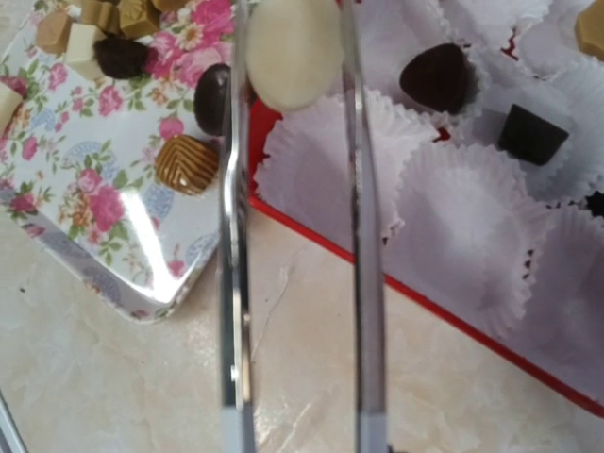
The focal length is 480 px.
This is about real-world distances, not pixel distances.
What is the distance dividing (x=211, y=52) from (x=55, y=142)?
4.50 inches

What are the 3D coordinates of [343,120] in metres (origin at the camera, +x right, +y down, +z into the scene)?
(0.022, -0.051, 0.226)

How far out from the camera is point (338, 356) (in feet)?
0.718

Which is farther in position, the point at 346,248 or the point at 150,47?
the point at 150,47

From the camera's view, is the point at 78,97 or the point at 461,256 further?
the point at 78,97

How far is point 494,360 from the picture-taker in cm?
20.1

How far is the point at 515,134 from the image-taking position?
0.189 metres

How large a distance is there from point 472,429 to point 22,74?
1.136 feet

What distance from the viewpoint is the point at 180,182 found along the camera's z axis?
23.1 cm

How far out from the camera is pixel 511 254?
0.648 ft

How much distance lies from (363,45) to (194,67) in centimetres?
9.4

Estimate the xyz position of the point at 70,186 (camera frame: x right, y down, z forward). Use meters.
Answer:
(-0.135, -0.024, 0.270)

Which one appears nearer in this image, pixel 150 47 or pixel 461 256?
pixel 461 256

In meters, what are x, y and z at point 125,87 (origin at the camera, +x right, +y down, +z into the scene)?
(-0.101, -0.082, 0.268)

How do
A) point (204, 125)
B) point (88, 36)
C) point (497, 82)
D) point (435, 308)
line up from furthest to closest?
point (88, 36) > point (204, 125) > point (497, 82) > point (435, 308)

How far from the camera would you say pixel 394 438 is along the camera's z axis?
207 millimetres

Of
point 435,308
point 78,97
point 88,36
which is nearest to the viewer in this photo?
point 435,308

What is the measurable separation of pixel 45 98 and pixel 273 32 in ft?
0.782

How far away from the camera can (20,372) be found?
0.870 ft

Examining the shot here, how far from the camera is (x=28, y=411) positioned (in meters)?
0.260

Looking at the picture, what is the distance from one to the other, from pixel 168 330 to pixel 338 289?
0.092 m

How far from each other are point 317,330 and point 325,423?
44mm

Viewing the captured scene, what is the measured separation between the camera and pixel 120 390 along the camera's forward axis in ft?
0.805
